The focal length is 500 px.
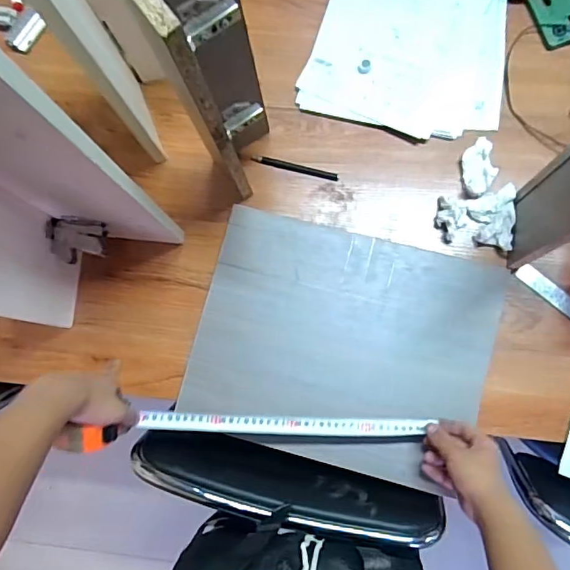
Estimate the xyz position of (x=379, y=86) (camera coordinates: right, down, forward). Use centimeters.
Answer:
(14.4, -29.5, 77.6)

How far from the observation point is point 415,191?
2.438 ft

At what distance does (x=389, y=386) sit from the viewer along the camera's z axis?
0.70 metres

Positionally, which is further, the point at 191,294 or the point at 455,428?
the point at 191,294

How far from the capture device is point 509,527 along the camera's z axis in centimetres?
48.0

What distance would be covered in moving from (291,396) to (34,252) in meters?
0.40

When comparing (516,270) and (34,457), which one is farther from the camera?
(516,270)

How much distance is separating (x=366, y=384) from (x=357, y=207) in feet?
0.86

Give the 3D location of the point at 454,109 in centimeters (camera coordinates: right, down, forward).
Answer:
(25.5, -25.8, 76.7)

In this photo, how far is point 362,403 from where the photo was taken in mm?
704

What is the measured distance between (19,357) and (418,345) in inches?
23.43

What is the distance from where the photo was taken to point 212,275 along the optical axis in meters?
0.75

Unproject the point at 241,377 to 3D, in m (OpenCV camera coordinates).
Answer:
(-0.062, 0.137, 0.723)

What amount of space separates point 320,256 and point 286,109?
240mm

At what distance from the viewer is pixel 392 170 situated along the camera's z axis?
2.479ft

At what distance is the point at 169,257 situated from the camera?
77.5 centimetres

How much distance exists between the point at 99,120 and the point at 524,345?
73.6 cm

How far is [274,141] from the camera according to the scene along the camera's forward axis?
2.602 feet

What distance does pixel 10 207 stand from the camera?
0.63 m

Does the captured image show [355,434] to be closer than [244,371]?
Yes

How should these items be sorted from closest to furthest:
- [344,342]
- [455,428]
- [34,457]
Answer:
[34,457] → [455,428] → [344,342]

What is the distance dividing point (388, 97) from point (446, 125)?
0.315 feet

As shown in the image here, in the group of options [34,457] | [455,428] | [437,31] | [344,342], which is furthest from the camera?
[437,31]
